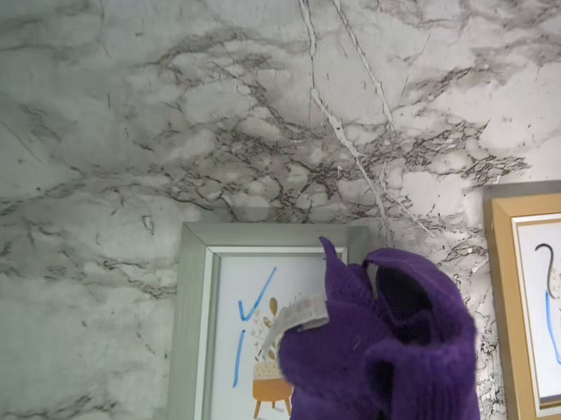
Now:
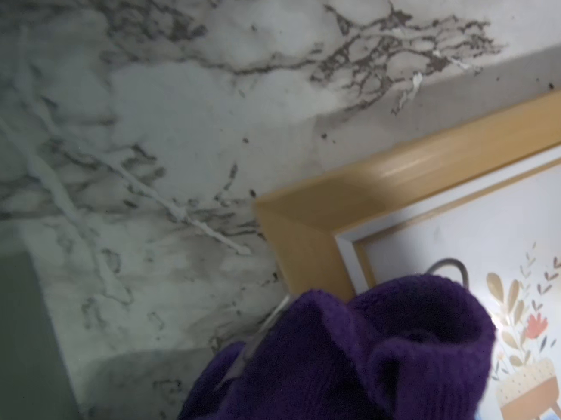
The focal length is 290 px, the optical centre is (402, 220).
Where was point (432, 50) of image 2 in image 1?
[504, 167]
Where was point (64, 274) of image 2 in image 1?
[378, 237]
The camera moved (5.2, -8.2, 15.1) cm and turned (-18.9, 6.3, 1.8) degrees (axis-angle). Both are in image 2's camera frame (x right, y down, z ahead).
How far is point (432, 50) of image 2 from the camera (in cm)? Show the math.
In image 1: (504, 167)
Lens distortion: small, but non-square pixels can throw off triangulation
Estimated depth ~ 9.8 cm
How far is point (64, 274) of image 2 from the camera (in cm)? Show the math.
In image 1: (378, 237)
Lens distortion: small
With the camera's turn undone = (378, 237) rotated by (18.9, -6.3, -1.8) degrees = (343, 140)
Parallax in x = 343 - 64 = 279 px
Pixels from centre = 343 - 402 = -59 px
Depth = (focal length * move right - pixels from centre * move ahead) / parallax = (290 * 5.2 - (-59) * 15.1) / 279 = (1508 - (-890.9)) / 279 = 2398.9 / 279 = 8.6 cm
